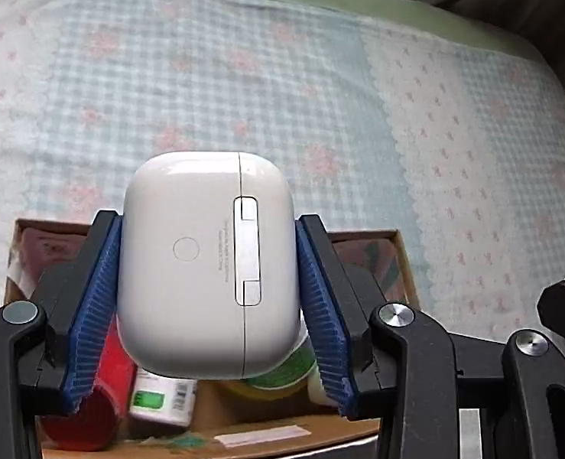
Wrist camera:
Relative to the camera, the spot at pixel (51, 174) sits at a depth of 415mm.
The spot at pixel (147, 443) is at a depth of 316mm.
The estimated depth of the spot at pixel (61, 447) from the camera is 270mm.
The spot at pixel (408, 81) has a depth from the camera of 642mm.
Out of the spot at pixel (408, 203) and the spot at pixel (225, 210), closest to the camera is the spot at pixel (225, 210).
